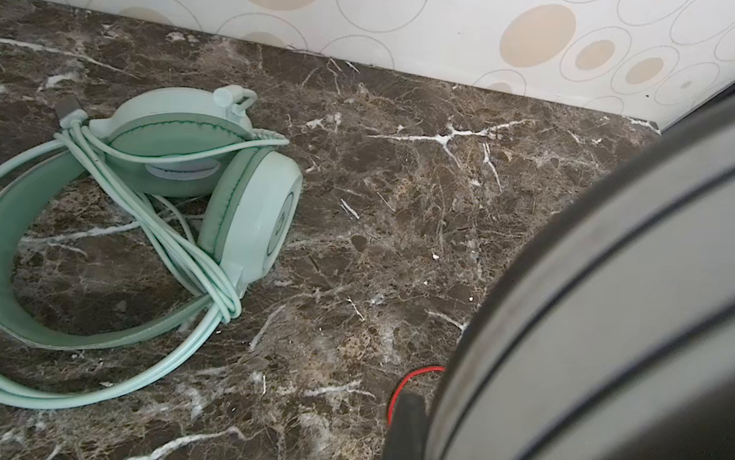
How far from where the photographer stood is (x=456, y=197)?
490mm

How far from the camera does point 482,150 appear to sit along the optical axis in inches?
20.96

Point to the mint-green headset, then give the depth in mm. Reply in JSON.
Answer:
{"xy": [121, 227], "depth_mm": 374}

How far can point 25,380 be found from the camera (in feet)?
1.071

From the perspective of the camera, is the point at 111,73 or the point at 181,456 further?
the point at 111,73

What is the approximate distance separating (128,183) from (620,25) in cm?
58.5

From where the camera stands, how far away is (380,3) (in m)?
0.453

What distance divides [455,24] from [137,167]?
1.209ft

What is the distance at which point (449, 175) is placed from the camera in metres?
0.500

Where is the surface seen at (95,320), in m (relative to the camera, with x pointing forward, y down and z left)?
(0.349, 0.058, 0.192)

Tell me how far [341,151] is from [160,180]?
0.180 metres

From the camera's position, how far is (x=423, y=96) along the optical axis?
20.94 inches

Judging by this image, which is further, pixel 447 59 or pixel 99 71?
pixel 447 59

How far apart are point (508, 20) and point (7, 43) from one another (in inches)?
19.61

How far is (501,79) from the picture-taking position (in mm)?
577

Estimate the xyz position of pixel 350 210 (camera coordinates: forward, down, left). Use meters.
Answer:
(0.441, -0.020, 0.014)

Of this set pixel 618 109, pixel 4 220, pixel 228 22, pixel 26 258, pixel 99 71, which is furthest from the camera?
pixel 618 109

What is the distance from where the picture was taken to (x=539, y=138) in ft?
1.897
